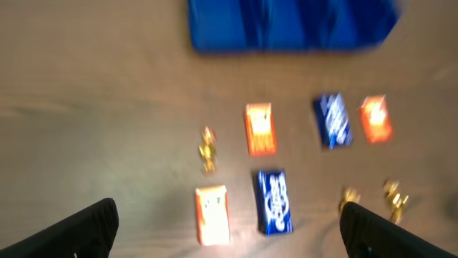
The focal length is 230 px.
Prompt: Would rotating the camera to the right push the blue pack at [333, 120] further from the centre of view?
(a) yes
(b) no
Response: (b) no

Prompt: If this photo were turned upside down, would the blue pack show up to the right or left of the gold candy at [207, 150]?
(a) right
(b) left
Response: (b) left

